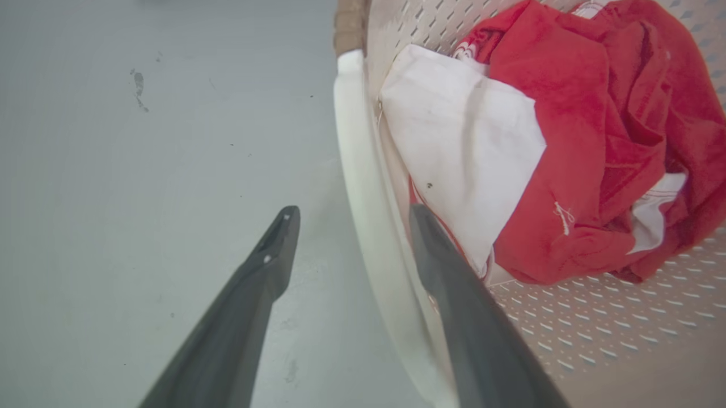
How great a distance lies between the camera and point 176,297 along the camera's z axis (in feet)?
0.882

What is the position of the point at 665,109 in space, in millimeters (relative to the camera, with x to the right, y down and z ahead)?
(208, -59, 182)

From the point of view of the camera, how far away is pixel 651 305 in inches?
6.91

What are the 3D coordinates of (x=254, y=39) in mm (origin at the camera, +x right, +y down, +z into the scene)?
(-105, -152, 268)

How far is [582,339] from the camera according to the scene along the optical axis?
0.163m

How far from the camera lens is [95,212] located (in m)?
0.275

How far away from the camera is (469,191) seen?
20.7 cm

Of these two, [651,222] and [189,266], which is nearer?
[651,222]

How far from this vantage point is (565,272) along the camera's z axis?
0.677 feet

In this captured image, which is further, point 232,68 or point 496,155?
point 232,68

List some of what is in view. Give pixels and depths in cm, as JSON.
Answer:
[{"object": "laundry basket", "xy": [624, 323], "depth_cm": 16.7}]

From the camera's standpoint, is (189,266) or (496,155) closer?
(496,155)

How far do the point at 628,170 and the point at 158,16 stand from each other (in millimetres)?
436

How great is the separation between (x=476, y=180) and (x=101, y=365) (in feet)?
1.320

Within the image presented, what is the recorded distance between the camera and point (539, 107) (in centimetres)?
18.5

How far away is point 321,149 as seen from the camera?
26.7 centimetres

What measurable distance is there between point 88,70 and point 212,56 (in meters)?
0.140

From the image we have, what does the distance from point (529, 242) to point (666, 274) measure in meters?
0.106
